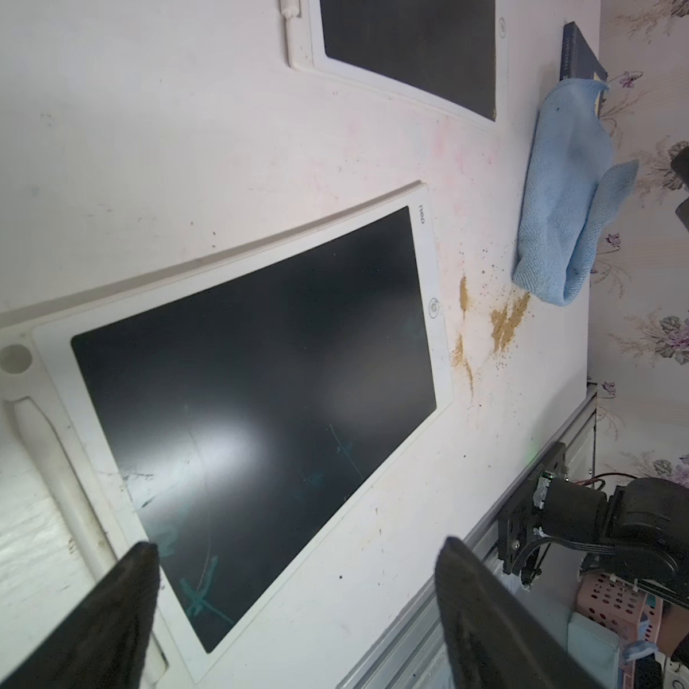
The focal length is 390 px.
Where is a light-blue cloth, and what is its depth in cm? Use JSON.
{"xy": [576, 192], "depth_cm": 38.6}
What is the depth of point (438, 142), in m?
0.271
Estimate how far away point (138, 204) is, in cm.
13.9
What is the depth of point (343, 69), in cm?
19.9
